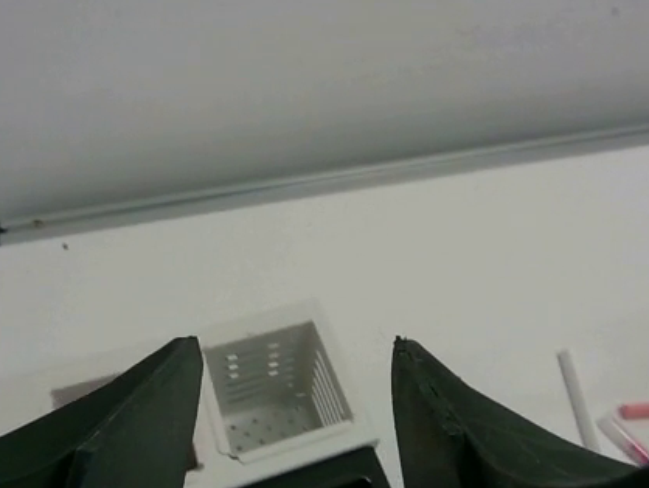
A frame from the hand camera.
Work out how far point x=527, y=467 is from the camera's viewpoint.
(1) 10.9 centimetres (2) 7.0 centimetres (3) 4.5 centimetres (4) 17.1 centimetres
(2) 7.0 centimetres
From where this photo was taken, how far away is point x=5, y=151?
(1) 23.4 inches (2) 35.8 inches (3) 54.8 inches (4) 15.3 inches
(1) 23.4 inches
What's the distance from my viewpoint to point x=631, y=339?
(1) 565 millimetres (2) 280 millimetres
(1) 565 millimetres
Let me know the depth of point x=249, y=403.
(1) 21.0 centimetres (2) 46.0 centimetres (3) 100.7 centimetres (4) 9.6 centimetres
(2) 46.0 centimetres
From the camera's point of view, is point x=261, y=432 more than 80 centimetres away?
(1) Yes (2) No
(2) No
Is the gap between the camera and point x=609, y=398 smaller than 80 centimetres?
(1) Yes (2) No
(1) Yes
